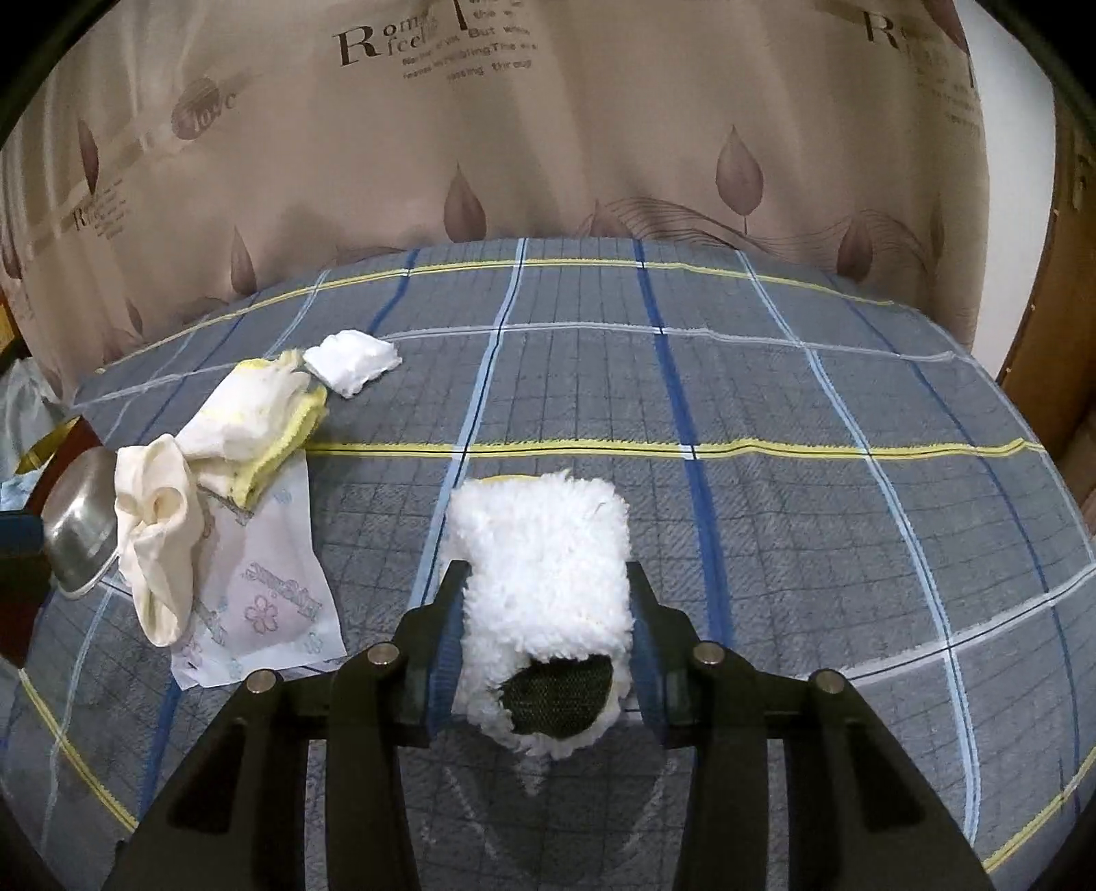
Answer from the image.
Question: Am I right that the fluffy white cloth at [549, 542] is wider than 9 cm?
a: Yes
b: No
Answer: b

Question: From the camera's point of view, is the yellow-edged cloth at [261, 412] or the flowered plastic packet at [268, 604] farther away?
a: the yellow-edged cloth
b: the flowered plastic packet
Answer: a

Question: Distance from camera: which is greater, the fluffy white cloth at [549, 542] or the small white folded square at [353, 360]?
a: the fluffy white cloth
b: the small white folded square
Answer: b

